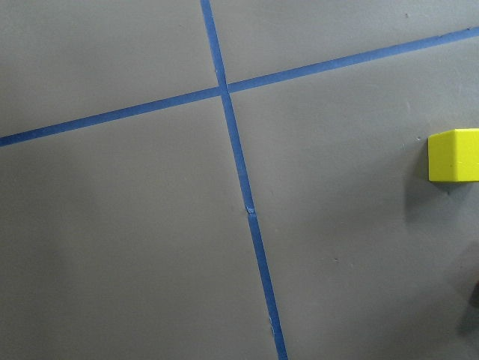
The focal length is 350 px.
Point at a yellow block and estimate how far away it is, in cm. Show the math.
Position in the image: (453, 154)
Endpoints: (453, 129), (453, 182)
Size in the image = 182 − 129 = 53 px
Real size ≈ 4.9 cm
Depth = focal length × real size / size in the image = 350 × 4.9 / 53 = 32.4 cm
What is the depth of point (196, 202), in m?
0.372
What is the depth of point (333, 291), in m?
0.367
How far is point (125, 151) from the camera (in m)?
0.375
